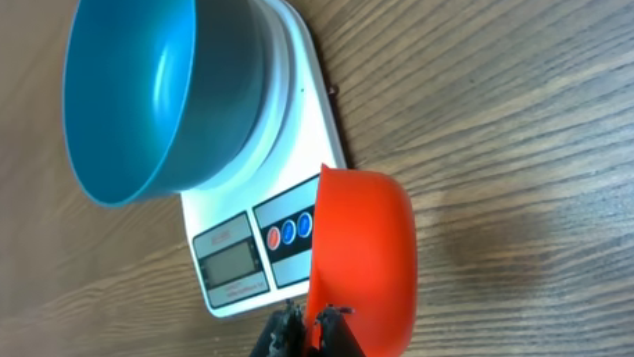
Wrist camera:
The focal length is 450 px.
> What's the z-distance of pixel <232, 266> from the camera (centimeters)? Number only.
31.6
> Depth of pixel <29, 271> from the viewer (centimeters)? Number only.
64.7
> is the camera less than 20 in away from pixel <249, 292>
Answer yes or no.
Yes
